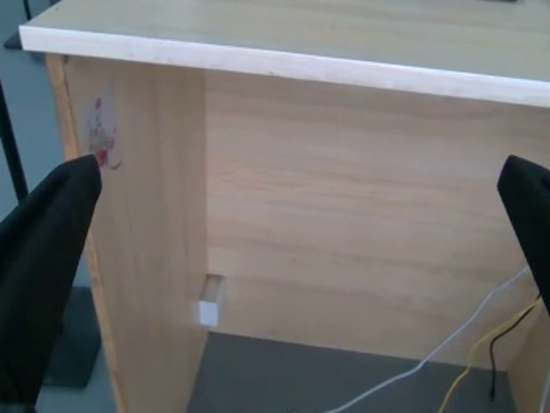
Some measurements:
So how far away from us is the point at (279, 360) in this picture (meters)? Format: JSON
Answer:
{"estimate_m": 1.12}
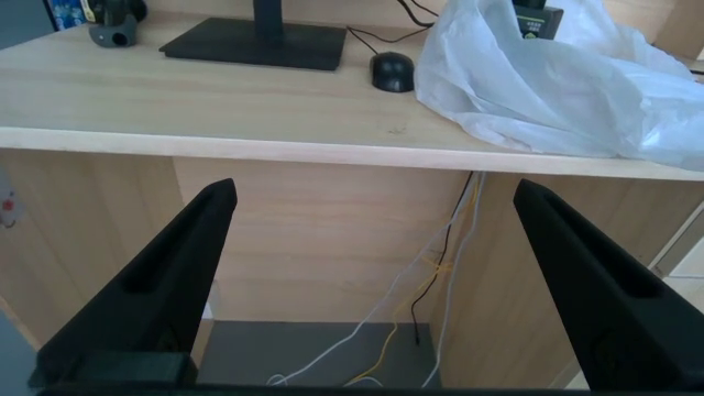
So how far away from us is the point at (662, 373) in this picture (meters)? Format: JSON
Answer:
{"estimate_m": 0.07}
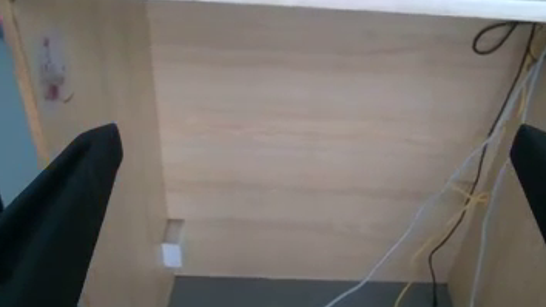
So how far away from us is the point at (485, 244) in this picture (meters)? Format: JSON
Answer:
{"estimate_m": 1.05}
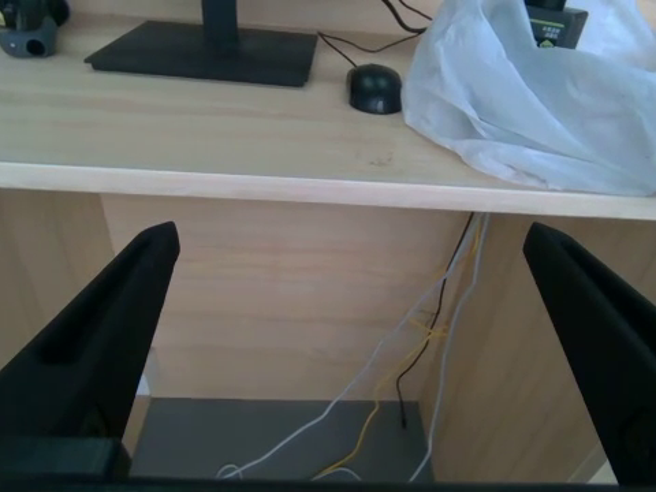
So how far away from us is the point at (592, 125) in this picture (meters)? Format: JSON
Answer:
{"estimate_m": 0.28}
